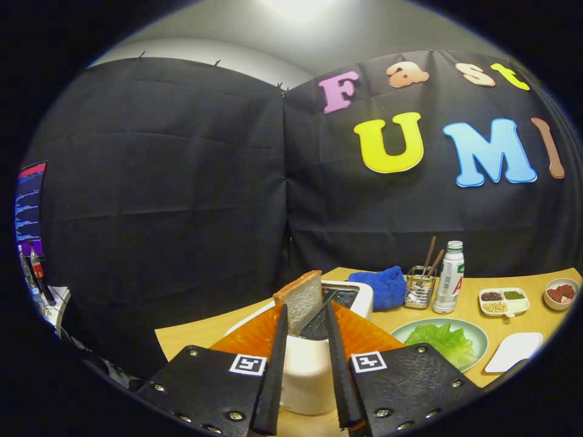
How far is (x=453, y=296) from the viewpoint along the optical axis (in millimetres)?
306

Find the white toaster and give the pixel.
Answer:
(307,364)

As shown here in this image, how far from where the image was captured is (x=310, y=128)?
3.479 feet

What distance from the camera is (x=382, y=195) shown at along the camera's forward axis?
77.8 centimetres

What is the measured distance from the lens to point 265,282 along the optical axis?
1040 mm

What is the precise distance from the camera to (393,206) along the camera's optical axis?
743mm

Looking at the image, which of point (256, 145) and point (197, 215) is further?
point (256, 145)

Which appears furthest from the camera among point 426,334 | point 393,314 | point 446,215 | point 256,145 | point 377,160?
point 256,145

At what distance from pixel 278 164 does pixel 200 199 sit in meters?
0.530

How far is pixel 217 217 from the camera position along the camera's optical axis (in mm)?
884

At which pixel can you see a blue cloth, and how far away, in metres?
[381, 286], 0.431 metres

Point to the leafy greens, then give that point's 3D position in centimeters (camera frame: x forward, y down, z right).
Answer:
[439,340], at (20.2, 23.9, 25.0)

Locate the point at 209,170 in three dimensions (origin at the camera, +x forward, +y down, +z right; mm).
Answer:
(862, -262, -388)

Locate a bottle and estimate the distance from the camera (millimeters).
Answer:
(450, 278), 316 millimeters

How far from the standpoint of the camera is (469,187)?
0.499 metres

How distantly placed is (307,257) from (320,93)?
45.27 inches

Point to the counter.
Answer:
(544, 315)

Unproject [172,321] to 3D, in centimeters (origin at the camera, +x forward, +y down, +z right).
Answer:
(65.7, 51.9, -55.3)

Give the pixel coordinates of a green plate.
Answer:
(474, 335)

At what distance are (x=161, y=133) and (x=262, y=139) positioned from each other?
58.4cm

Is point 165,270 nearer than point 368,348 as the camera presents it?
No

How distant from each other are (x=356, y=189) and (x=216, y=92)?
98.9 centimetres

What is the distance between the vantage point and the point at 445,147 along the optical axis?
55.7cm
